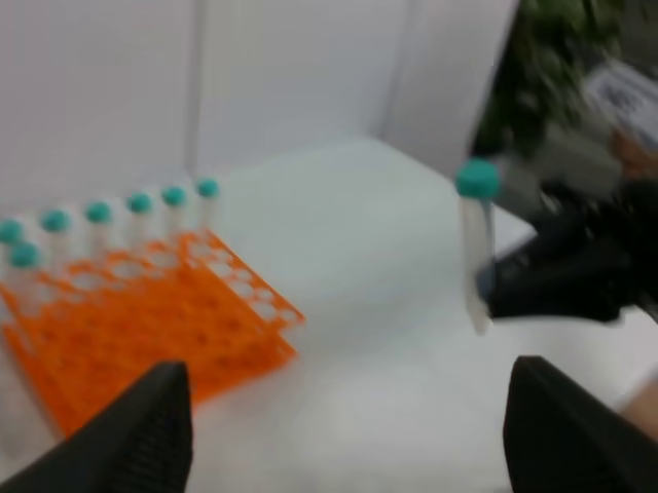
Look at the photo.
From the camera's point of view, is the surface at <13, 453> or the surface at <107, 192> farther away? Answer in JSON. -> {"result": "surface at <107, 192>"}
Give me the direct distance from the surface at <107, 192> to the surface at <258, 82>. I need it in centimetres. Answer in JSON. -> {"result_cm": 23.0}
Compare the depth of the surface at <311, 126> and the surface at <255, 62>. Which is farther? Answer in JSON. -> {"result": "surface at <311, 126>"}
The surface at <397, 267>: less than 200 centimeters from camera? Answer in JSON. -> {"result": true}
